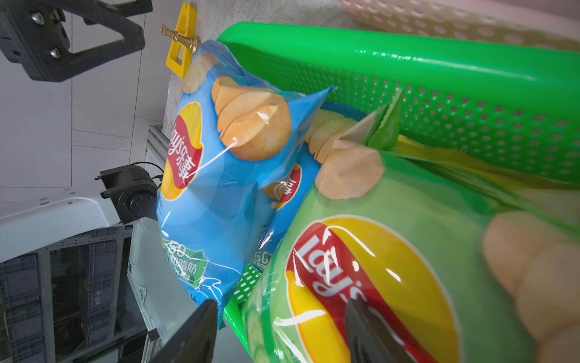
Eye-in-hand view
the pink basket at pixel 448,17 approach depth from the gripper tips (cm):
9.6
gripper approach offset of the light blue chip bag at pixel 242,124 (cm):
7.3
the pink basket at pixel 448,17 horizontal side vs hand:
right
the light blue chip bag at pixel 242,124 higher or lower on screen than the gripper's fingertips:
higher
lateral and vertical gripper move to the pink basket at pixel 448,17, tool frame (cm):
right: 10.2, up: 12.1
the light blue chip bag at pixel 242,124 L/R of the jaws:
left
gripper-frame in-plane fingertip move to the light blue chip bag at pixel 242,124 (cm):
left: 2.7, up: 6.5
